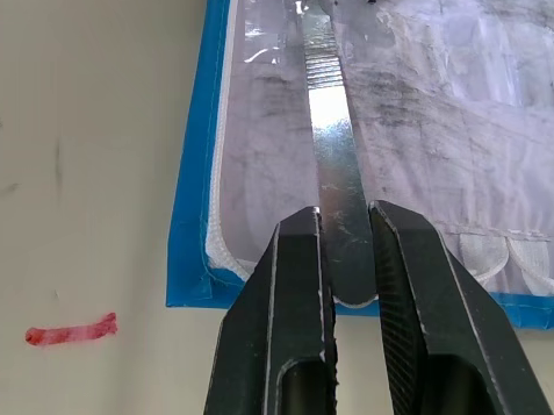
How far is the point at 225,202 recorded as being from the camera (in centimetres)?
13.0

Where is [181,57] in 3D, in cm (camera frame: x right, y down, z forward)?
(-3.2, -5.1, 15.4)

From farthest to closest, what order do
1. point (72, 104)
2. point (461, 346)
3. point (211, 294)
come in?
1. point (72, 104)
2. point (211, 294)
3. point (461, 346)

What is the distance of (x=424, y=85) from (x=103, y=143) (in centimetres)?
10.6

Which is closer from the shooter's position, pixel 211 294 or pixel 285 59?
pixel 211 294

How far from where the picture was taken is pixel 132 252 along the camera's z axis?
134mm

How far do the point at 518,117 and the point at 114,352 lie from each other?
0.147m

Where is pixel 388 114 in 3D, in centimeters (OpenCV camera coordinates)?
(3.6, -3.0, 14.3)

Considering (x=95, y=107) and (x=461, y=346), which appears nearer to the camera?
(x=461, y=346)

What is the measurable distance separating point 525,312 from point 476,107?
0.223ft

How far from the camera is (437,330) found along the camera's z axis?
0.200 ft

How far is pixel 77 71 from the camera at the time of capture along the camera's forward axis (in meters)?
0.149

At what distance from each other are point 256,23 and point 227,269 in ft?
0.275

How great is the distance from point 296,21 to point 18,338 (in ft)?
0.414

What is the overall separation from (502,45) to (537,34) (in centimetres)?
1.8

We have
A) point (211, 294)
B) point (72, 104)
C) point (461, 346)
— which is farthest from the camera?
point (72, 104)

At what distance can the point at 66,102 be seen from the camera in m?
0.146

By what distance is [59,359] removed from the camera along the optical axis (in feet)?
0.405

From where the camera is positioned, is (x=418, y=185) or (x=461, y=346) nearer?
(x=461, y=346)

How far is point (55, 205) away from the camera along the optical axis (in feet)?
0.444

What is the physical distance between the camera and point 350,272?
0.094 metres

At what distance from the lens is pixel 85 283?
13.0 centimetres

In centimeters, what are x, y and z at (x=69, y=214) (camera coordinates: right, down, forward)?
(-6.0, 0.2, 13.5)
